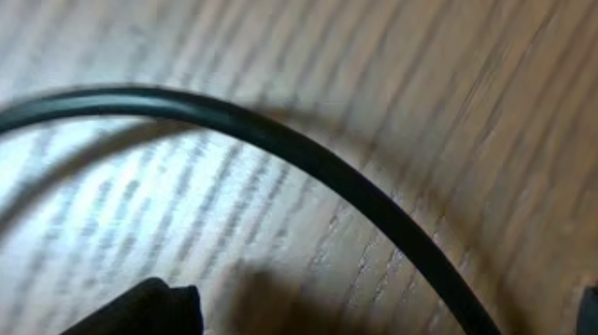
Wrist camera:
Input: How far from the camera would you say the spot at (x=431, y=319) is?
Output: 4.1 inches
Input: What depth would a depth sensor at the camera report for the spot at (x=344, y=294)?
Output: 4.3 inches
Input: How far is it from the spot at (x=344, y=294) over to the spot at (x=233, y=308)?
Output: 0.8 inches
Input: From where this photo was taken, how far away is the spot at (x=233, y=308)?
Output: 4.5 inches
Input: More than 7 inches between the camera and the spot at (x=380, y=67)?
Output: no
